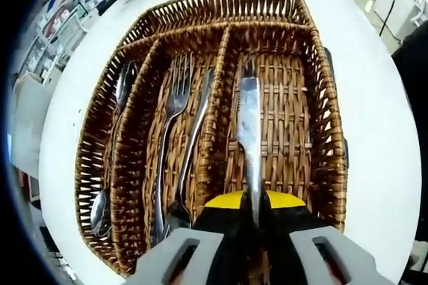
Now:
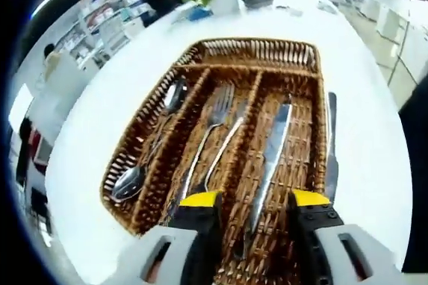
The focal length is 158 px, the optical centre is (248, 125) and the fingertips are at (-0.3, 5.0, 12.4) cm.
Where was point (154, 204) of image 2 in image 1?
[134, 236]
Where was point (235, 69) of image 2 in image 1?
[192, 32]
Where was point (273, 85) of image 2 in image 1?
[246, 44]
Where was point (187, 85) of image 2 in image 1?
[136, 68]
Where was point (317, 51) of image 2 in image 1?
out of view
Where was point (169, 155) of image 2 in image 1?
[127, 171]
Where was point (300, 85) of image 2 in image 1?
[285, 40]
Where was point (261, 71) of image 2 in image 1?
[227, 27]
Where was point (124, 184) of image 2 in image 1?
[99, 215]
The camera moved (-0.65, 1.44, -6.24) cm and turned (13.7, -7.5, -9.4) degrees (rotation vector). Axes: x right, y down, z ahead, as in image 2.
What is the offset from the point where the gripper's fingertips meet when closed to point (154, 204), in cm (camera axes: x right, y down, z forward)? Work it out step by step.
Same point in image 1: (134, 236)
Lens distortion: too large to triangulate
Depth by eye ~ 14.5 cm
Right of the camera ~ -11.3 cm
Down from the camera ~ 9.5 cm
Offset = (right, down, depth) - fingertips = (-11.3, 9.5, 14.5) - (-0.3, 5.0, 12.4) = (-11.0, 4.5, 2.1) cm
Between the fingers? no
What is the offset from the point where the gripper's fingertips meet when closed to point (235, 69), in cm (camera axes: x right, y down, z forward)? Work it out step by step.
Same point in image 1: (192, 32)
Lens distortion: too large to triangulate
Depth by eye ~ 22.6 cm
Right of the camera ~ -2.0 cm
Down from the camera ~ -8.4 cm
Offset = (right, down, depth) - fingertips = (-2.0, -8.4, 22.6) - (-0.3, 5.0, 12.4) = (-1.7, -13.4, 10.2) cm
Between the fingers? no
